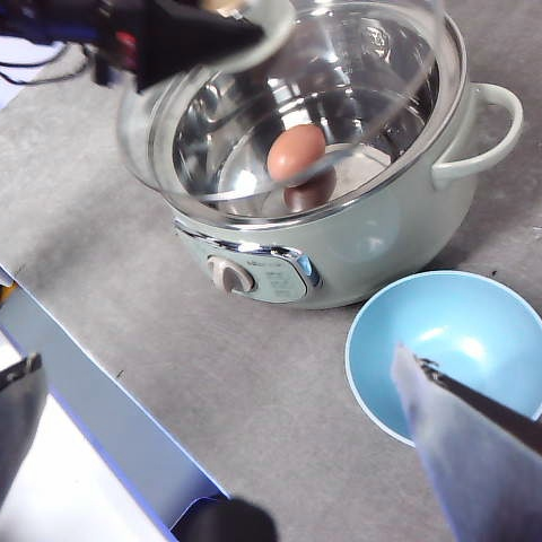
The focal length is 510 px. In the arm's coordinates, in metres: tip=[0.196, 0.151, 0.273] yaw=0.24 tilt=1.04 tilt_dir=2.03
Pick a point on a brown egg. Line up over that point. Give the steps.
Brown egg: pixel (296, 154)
Spot straight below the gripper: (358, 533)
Gap right in the image ≈ 0.000 m
Gap up in the image ≈ 0.262 m
Image right, in the arm's axes = (cos(yaw), sin(yaw)) = (cos(0.24), sin(0.24)) = (0.971, 0.238)
Image up, in the arm's axes = (-sin(yaw), cos(yaw)) = (-0.238, 0.971)
Move = gap right * image right + gap up * image up = 0.000 * (0.971, 0.238) + 0.262 * (-0.238, 0.971) = (-0.062, 0.254) m
Goal = tip + move = (0.196, 0.151) + (-0.062, 0.254) = (0.134, 0.405) m
Length of the move = sqrt((-0.062)^2 + 0.254^2) = 0.261 m
Lined up already (within 0.02 m)? 0.261 >= 0.02, so no
